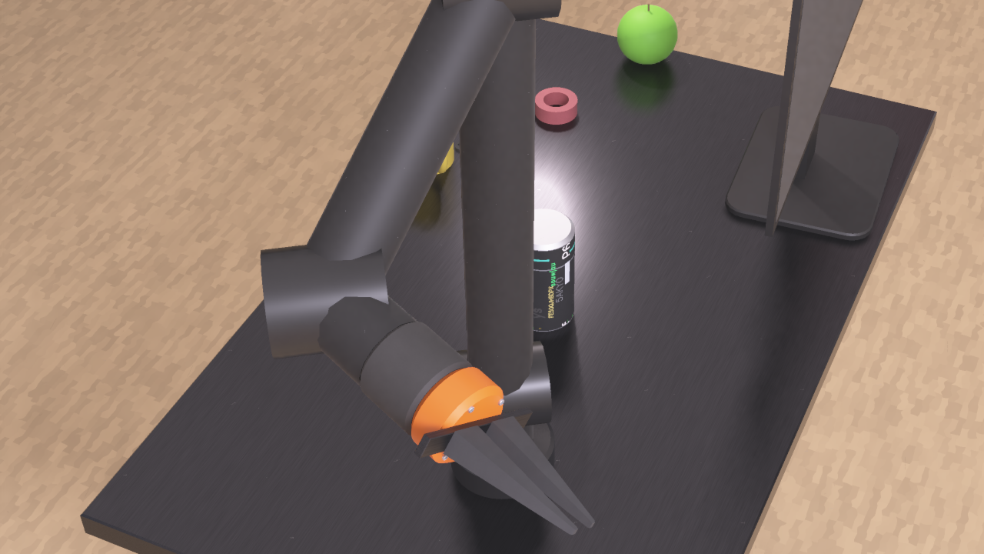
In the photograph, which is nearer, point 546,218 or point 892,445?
point 546,218

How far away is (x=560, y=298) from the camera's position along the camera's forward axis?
1617 millimetres

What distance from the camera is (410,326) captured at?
3.420ft

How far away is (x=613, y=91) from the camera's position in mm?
1975

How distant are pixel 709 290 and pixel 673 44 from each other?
1.422ft

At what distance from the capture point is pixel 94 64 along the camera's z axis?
331.4 centimetres

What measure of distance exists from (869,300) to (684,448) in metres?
1.278

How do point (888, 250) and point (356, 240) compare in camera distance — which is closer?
point (356, 240)

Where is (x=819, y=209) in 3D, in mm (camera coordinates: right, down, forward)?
(376, -77, 1772)

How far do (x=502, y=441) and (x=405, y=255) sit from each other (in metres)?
0.743

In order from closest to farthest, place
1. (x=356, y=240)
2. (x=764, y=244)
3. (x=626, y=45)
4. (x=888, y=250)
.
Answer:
(x=356, y=240)
(x=764, y=244)
(x=626, y=45)
(x=888, y=250)

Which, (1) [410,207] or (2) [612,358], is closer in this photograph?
(1) [410,207]

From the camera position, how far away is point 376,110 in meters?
1.090

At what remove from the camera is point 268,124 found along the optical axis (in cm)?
313.5

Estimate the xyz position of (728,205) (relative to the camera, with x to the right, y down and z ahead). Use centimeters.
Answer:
(27.3, -8.3, 178.5)

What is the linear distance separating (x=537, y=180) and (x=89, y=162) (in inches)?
58.48

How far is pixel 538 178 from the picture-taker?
1.845 meters

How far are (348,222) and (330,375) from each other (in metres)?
0.563

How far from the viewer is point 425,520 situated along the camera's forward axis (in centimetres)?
146.1

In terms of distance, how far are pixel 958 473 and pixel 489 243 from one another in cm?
139.3

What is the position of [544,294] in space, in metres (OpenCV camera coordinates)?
(0.055, 0.018, 1.607)

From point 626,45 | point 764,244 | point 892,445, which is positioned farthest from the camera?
point 892,445

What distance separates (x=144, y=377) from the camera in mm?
2606
